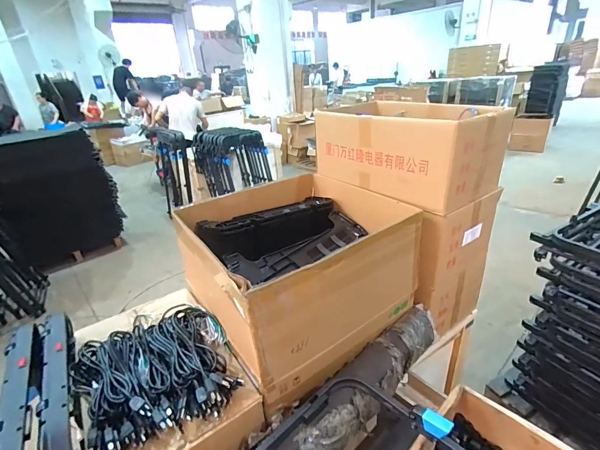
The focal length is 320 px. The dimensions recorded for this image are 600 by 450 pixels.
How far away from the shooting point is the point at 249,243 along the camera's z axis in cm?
101.0

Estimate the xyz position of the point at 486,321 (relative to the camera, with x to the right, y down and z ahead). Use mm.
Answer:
(1250, 646, 2173)

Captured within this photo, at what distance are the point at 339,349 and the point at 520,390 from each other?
1.185m

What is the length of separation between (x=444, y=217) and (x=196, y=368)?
760 millimetres

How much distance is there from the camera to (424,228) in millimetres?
925

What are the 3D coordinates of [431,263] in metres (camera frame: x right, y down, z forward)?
(0.397, 0.116, 0.979)

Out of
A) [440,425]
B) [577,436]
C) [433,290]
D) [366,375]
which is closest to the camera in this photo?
[440,425]

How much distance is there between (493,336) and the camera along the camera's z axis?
1921 millimetres

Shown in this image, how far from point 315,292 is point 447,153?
19.30 inches

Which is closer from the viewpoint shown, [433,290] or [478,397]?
[478,397]

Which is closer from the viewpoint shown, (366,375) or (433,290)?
(366,375)

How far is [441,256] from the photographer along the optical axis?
0.972 meters

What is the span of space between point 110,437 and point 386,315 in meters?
0.724

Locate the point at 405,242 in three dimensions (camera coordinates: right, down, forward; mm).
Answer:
(296, 49, 905)

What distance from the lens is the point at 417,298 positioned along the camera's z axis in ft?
3.403

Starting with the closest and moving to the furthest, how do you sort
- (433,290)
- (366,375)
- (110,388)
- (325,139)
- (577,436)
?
(110,388)
(366,375)
(433,290)
(325,139)
(577,436)

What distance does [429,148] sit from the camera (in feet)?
2.843

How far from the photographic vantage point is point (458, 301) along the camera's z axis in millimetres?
1159

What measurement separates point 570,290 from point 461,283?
0.486m

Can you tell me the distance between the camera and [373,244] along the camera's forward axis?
2.644 ft

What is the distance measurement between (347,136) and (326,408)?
2.608 feet

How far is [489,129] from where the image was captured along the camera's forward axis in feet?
2.966

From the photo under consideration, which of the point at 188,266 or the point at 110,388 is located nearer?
the point at 110,388
